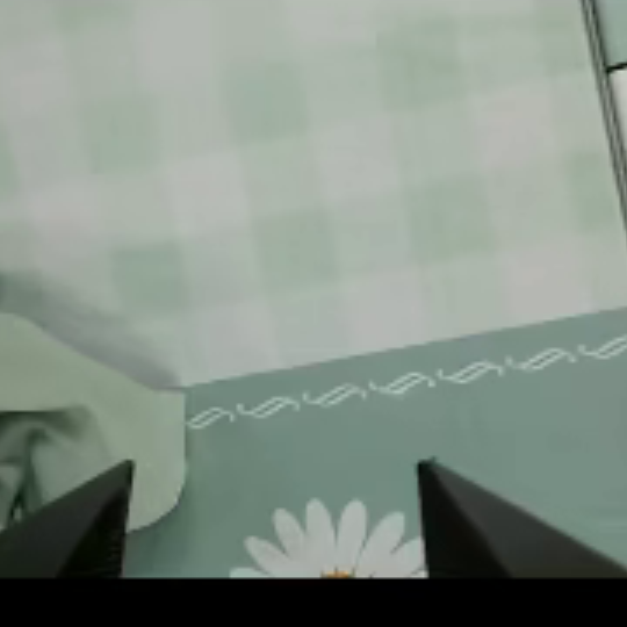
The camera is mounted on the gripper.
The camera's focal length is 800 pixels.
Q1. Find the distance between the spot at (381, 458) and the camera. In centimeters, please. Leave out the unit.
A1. 42.5

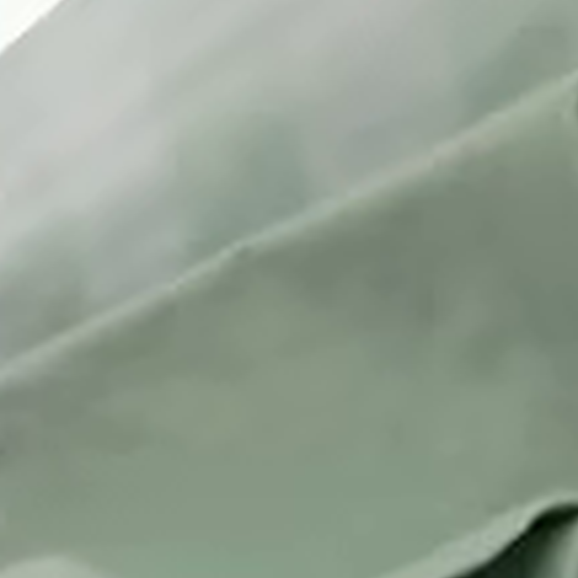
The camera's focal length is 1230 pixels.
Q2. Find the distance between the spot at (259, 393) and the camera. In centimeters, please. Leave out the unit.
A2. 26.3

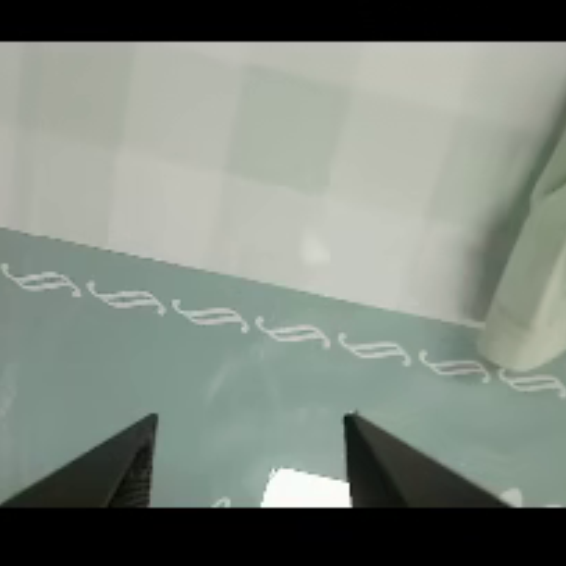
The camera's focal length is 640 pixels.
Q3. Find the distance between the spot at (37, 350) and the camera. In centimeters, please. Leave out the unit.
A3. 27.4

